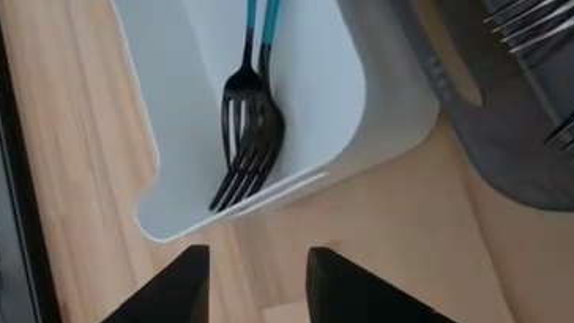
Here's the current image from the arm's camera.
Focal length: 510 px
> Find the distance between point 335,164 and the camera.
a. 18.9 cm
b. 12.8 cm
a
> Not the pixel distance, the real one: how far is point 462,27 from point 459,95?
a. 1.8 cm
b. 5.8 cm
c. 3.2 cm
b
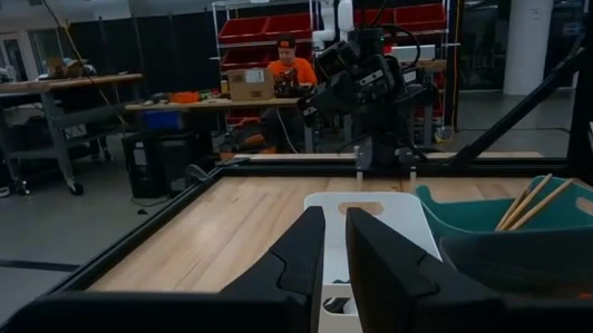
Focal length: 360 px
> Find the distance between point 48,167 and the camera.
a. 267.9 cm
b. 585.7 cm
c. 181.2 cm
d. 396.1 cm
d
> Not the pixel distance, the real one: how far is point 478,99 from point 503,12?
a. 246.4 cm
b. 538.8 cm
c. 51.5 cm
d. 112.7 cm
d
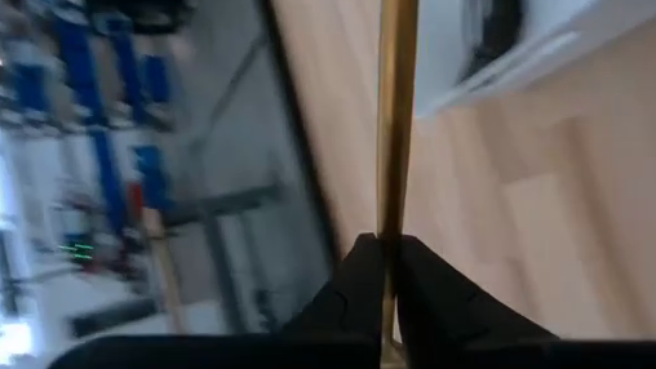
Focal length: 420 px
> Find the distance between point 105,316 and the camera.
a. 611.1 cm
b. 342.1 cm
b
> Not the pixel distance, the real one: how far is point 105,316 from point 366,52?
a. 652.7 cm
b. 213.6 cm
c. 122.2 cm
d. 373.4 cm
d
